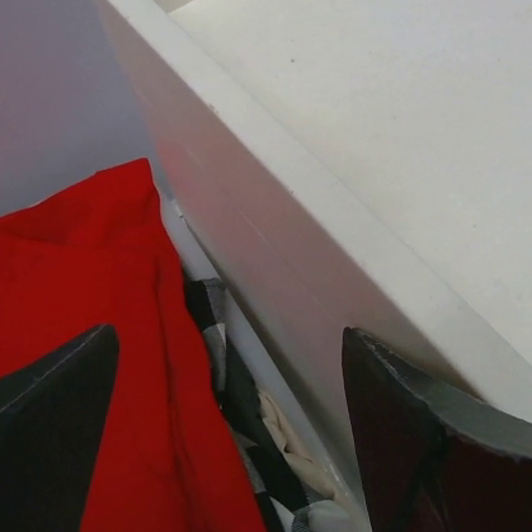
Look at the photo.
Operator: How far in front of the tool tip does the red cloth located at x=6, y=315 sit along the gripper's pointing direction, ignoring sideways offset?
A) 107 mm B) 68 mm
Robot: A
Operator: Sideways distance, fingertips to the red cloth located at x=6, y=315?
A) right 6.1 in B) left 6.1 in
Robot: B
